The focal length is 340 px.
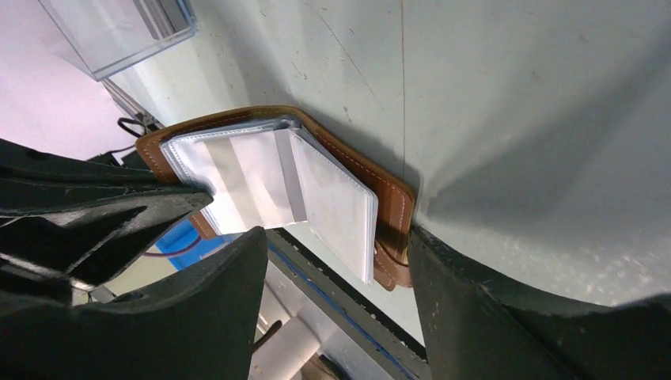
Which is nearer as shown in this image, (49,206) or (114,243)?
(49,206)

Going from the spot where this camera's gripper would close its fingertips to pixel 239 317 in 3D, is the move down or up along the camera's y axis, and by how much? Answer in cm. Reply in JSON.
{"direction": "down", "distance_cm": 2.2}

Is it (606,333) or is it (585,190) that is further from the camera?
(585,190)

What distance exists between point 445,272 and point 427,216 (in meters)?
0.054

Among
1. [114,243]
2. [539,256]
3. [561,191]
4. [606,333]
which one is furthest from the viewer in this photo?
[114,243]

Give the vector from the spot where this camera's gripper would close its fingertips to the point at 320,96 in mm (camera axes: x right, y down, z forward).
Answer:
(-8, -59, 2)

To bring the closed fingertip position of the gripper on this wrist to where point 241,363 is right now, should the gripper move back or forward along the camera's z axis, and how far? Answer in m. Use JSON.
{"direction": "back", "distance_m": 0.041}

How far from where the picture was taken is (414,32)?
0.319 ft

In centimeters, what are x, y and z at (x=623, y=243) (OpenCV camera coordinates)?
(7.6, 1.4, 8.9)

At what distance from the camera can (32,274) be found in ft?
0.532

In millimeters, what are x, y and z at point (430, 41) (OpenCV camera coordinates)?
(26, -42, 95)

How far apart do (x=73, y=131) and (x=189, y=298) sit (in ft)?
2.686

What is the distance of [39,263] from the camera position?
6.33 inches

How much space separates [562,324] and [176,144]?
0.561 feet

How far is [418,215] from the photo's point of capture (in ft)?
0.498

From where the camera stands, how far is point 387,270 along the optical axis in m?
0.188

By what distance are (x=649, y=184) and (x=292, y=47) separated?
128 mm

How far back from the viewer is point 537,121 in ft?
0.284

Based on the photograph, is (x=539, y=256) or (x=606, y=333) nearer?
(x=606, y=333)

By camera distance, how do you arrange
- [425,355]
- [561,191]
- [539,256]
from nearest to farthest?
[561,191] < [539,256] < [425,355]

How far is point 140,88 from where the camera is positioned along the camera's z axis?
43.6 centimetres

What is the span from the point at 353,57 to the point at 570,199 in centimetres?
8.2

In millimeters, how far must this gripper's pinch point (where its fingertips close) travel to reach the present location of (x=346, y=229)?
32

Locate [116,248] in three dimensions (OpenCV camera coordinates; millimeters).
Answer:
(-127, 33, 194)

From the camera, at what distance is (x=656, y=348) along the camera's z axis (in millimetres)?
37

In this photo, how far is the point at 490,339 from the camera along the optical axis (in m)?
0.068
